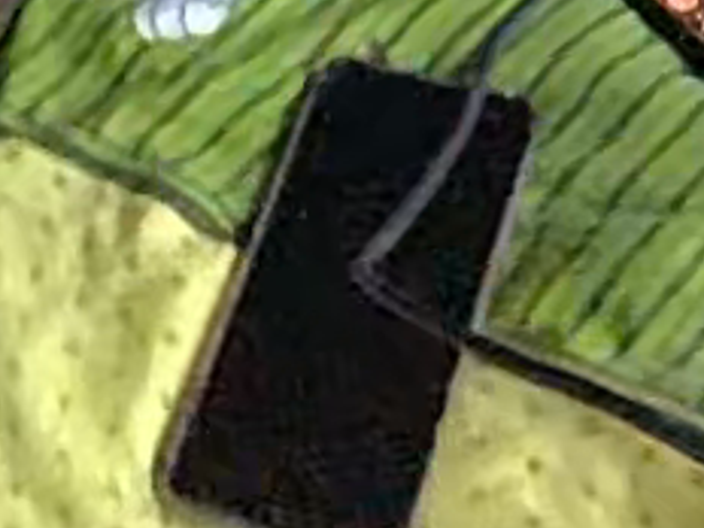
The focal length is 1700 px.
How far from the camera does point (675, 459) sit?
1.543 feet

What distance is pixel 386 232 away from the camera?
1.716 ft

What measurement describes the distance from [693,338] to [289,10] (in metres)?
0.179

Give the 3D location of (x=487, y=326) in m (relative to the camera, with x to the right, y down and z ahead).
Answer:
(0.041, 0.019, 0.512)

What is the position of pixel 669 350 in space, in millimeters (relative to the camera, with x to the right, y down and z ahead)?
(92, 25, 491)

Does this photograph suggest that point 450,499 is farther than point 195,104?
No

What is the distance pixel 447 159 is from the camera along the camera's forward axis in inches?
20.73

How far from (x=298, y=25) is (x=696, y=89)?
133 millimetres

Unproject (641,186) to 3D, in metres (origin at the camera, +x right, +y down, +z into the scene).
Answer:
(0.090, -0.024, 0.525)

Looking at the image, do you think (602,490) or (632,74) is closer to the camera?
(602,490)

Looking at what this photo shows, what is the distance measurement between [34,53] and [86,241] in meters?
0.079

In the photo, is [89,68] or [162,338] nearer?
[162,338]

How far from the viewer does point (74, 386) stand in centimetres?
50.0

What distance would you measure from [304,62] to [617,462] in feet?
0.560

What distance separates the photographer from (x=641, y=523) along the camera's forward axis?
0.468m

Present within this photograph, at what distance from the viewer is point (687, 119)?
0.536 m

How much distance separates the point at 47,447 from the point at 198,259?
0.074m

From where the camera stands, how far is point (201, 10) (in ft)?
1.868

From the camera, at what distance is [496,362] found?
1.641 feet

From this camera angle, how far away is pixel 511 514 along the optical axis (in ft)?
1.573

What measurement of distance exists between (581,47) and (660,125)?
42 mm
